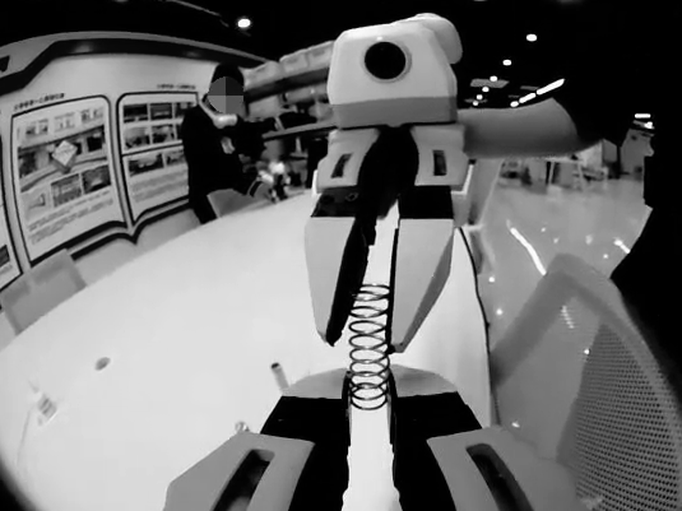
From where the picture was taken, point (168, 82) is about 1.7 metres away.
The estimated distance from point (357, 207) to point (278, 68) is 2.7 metres.
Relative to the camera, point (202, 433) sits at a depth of 0.2 metres.
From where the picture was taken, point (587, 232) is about 2.2 metres away.
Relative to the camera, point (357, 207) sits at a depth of 0.1 metres.
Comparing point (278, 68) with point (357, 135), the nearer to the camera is point (357, 135).
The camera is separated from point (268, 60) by 2.9 metres.
